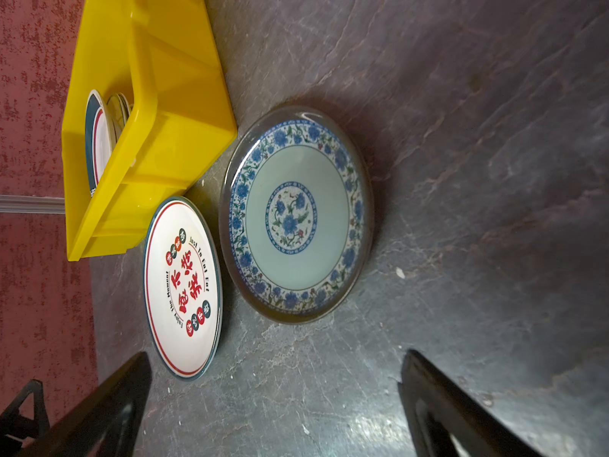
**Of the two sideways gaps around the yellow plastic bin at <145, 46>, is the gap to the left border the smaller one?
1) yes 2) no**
1)

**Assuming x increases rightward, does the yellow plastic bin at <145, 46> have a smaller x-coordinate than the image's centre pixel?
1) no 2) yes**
2)

